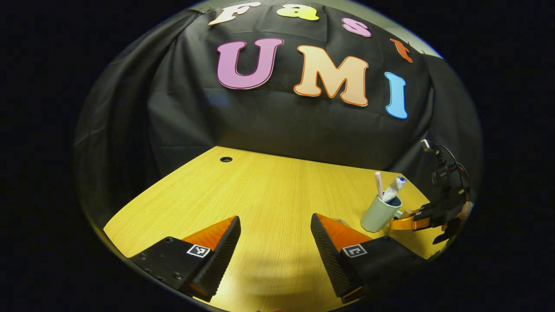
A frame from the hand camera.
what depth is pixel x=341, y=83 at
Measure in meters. I'd say 0.431 meters.
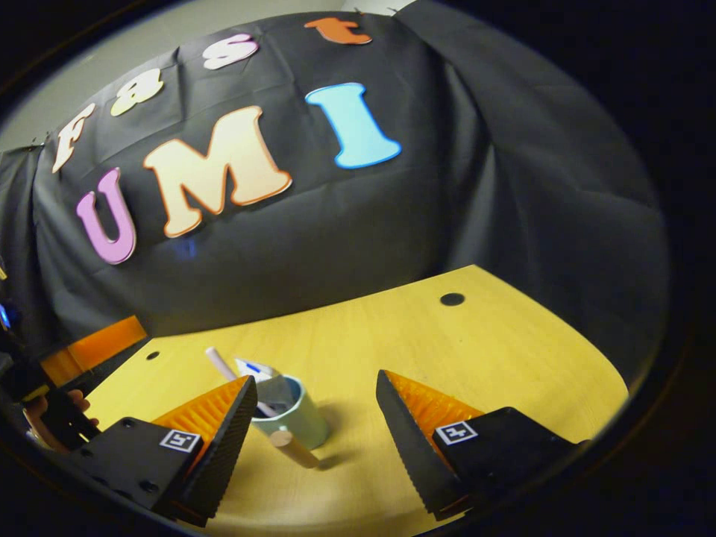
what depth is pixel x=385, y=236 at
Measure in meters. I'd say 0.582 meters.
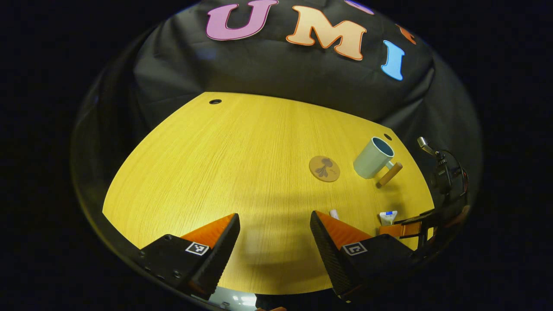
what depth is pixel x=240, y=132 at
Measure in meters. I'd say 0.385 meters.
